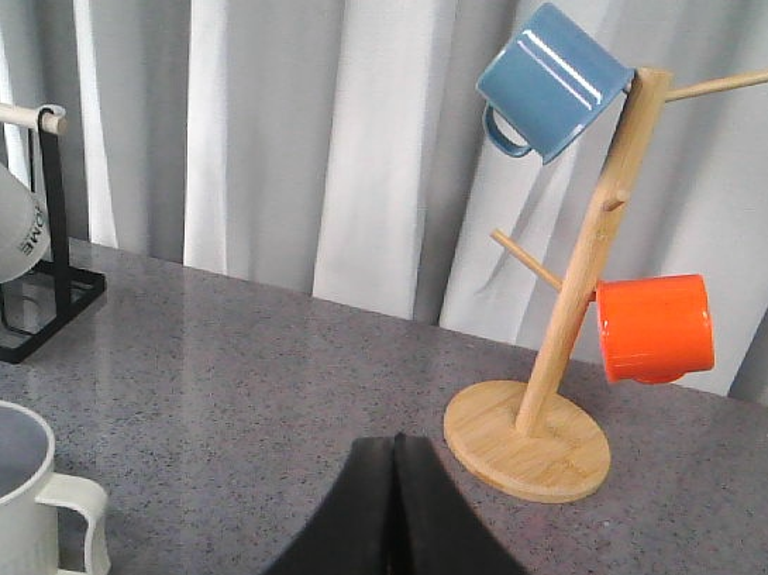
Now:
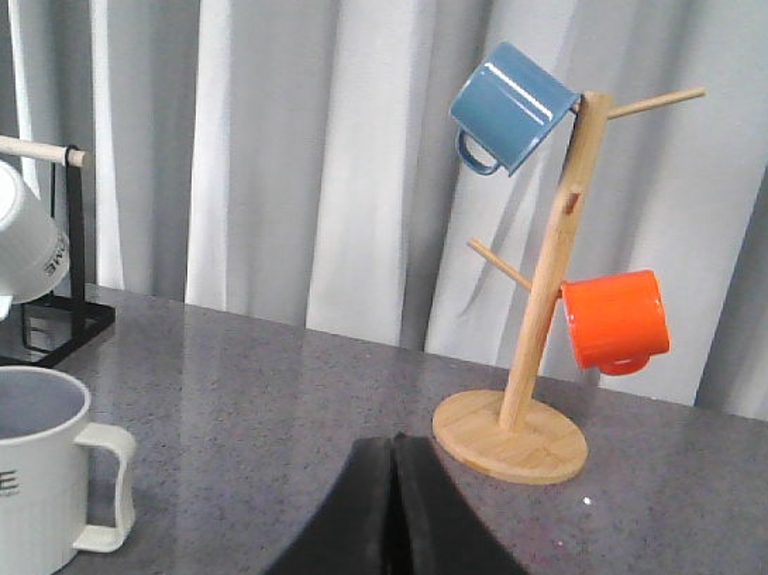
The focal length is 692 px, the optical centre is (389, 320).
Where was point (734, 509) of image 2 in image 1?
[766, 533]
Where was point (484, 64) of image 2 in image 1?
[522, 30]
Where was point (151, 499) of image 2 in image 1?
[133, 526]
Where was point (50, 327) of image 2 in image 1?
[38, 296]
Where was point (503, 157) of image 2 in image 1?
[539, 144]
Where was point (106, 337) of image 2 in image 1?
[95, 309]
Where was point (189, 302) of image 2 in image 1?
[188, 264]
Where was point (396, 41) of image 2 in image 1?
out of view
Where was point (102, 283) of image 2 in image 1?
[94, 240]
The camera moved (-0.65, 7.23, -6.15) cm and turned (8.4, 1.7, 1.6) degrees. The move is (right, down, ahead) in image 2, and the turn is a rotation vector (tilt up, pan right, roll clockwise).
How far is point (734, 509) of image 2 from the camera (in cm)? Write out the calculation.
Match in image 1: (766, 533)
Lens distortion: small
Without the rotation = (766, 533) rotated by (-8.4, -1.7, -1.6) degrees = (768, 635)
Shift in y = 635 − 509 = 126 px
Pixels from centre = 635 − 320 = 315 px
Depth = (focal length × move down − pixels from centre × move ahead) / shift = (692 × 7.23 − 315 × (-6.15)) / 126 = (5003.16 − (-1937.25)) / 126 = 6940.41 / 126 = 55.1 cm
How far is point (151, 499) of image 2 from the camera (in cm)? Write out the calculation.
Match in image 1: (133, 526)
Lens distortion: small
Without the rotation = (133, 526) rotated by (-8.4, -1.7, -1.6) degrees = (101, 654)
Shift in y = 654 − 499 = 155 px
Pixels from centre = 654 − 320 = 334 px
Depth = (focal length × move down − pixels from centre × move ahead) / shift = (692 × 7.23 − 334 × (-6.15)) / 155 = (5003.16 − (-2054.1)) / 155 = 7057.26 / 155 = 45.5 cm
